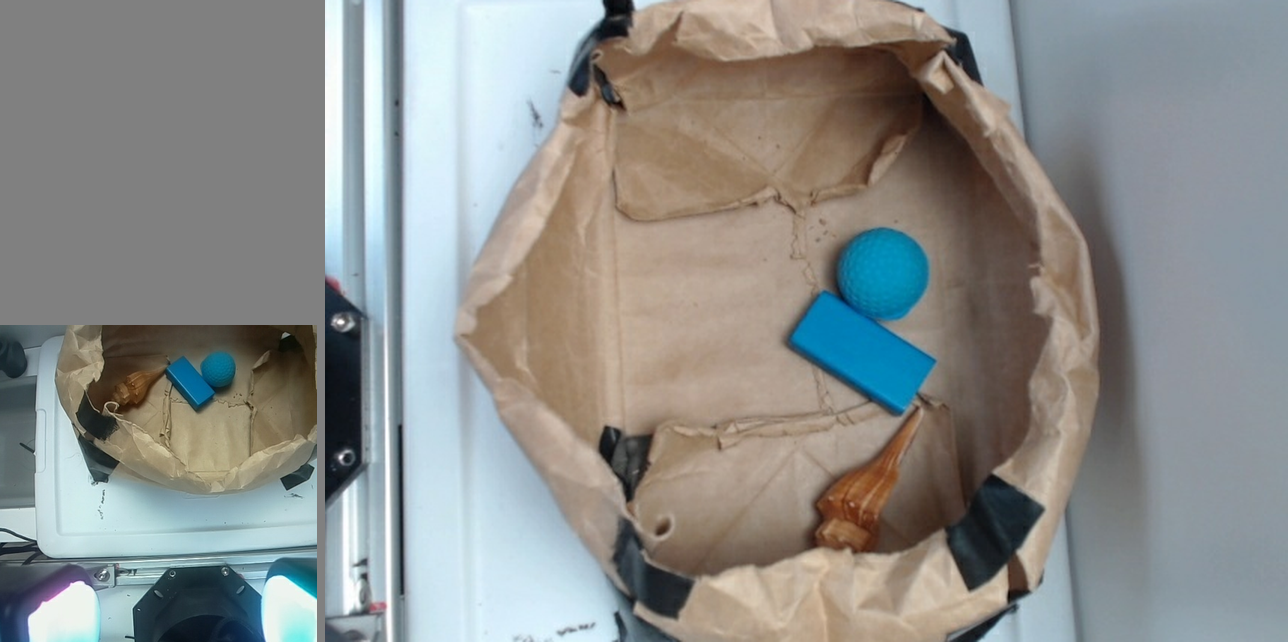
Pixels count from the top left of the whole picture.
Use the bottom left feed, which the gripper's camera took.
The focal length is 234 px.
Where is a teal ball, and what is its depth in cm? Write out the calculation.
Location: (217, 368)
Edges: (218, 351), (218, 388)
Size in the image = 388 - 351 = 37 px
Actual size ≈ 4.0 cm
Depth = focal length × actual size / size in the image = 234 × 4.0 / 37 = 25.3 cm
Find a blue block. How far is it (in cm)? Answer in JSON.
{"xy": [189, 382], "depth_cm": 27.4}
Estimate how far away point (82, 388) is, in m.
0.174
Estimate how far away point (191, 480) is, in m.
0.160
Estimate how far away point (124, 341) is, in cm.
27.9
